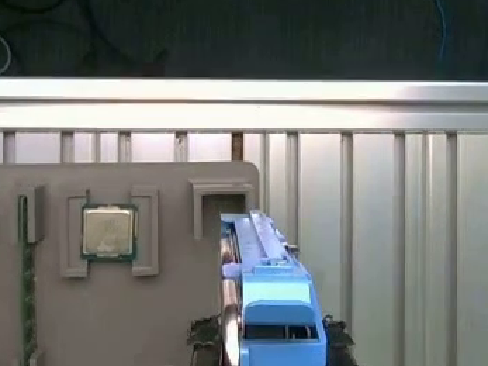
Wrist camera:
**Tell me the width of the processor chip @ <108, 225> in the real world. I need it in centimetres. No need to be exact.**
3

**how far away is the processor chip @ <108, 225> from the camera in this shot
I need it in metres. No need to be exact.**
0.37

